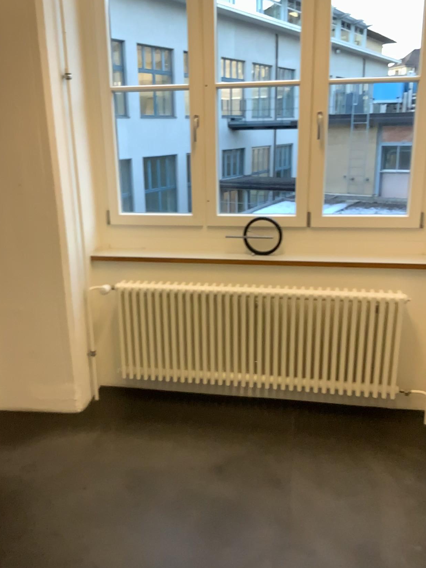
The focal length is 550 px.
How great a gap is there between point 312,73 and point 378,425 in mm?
1958

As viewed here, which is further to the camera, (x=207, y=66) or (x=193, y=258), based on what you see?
(x=193, y=258)

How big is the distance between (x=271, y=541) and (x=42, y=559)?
90 centimetres

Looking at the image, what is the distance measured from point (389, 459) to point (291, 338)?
0.80 m

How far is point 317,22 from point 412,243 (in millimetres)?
1316

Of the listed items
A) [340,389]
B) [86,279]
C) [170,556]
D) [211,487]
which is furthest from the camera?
[86,279]

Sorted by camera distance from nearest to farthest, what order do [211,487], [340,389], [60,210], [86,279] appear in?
[211,487] → [60,210] → [340,389] → [86,279]

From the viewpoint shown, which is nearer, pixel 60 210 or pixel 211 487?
pixel 211 487

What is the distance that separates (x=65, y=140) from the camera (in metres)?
2.96

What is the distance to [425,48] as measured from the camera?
9.70 feet

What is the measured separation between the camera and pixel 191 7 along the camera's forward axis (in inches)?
118

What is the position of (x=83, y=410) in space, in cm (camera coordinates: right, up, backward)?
(-77, -75, -326)

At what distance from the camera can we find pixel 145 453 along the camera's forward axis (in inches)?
111

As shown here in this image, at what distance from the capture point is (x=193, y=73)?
3.04 m

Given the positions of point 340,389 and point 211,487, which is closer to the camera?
point 211,487

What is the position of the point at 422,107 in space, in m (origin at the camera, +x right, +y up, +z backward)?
(1.14, 0.96, -3.02)

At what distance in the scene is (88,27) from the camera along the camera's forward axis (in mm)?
3100

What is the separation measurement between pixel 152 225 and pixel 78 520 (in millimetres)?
1752

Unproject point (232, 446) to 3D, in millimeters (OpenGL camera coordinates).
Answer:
(102, -852, -2890)

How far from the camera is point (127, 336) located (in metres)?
3.28

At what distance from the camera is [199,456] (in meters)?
2.80

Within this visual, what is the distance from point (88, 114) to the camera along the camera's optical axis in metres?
3.19

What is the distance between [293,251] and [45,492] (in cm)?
183
